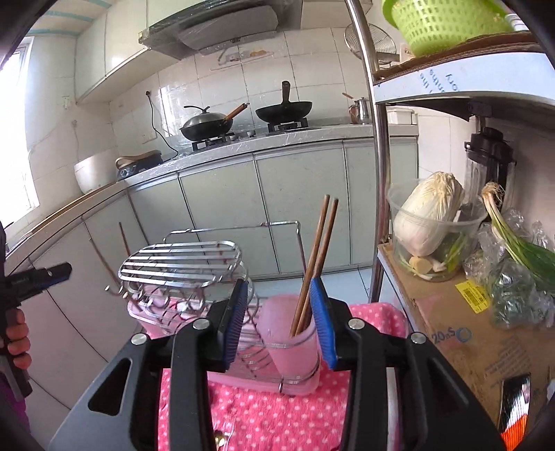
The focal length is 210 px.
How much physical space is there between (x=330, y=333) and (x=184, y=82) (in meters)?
1.722

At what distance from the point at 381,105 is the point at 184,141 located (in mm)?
1439

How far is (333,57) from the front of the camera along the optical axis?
1.058 meters

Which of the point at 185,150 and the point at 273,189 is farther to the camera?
the point at 185,150

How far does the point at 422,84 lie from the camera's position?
7.35 inches

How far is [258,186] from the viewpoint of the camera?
95.7 centimetres

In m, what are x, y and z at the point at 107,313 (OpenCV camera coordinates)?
(-0.830, 0.407, 0.724)

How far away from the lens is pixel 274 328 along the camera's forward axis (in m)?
0.190

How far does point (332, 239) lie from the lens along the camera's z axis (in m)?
1.067

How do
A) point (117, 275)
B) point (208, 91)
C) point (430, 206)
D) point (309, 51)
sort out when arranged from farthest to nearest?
point (208, 91) > point (309, 51) > point (117, 275) > point (430, 206)

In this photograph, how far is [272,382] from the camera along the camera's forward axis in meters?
0.245

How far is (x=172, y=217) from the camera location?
41.64 inches

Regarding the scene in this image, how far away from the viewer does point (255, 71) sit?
1148mm

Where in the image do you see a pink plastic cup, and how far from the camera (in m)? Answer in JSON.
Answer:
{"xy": [295, 341], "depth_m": 0.178}

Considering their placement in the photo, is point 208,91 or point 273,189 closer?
point 273,189

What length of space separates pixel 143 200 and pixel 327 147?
100.4cm

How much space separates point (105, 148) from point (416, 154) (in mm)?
2184

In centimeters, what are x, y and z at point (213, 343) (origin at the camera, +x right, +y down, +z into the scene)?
(-2.4, 4.2, 6.8)
